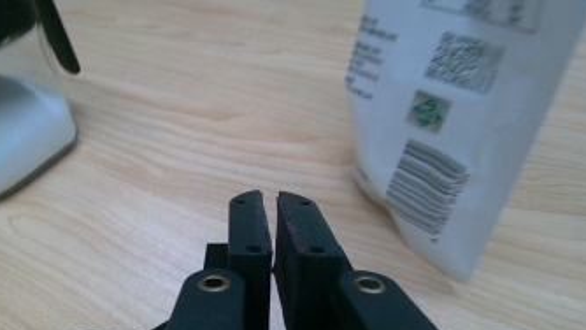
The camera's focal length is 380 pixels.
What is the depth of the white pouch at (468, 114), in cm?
13.1
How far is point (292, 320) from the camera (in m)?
0.08
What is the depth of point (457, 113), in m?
0.13
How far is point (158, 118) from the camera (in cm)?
23.6
